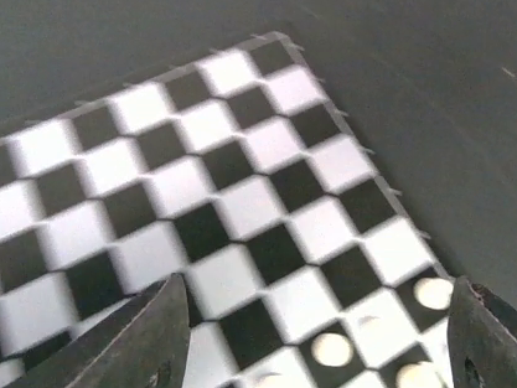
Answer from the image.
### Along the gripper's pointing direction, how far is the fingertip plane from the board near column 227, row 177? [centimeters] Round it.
Around 19 cm forward.

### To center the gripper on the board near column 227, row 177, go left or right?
Pretty sure it's left.

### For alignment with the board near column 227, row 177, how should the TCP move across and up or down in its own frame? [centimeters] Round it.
It's 6 cm left and 8 cm down in the gripper's frame.

